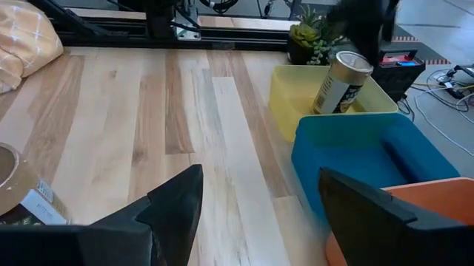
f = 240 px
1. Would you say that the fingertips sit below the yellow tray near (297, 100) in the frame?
Yes.
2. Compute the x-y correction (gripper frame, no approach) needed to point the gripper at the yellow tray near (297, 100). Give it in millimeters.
100 millimeters to the right, 44 millimeters down.
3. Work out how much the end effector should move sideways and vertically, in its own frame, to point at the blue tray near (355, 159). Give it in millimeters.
177 millimeters to the right, 119 millimeters down.
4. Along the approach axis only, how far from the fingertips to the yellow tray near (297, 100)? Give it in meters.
0.358 meters.
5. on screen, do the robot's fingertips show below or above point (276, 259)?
Above.
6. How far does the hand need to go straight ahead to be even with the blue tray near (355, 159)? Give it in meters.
0.251 meters.
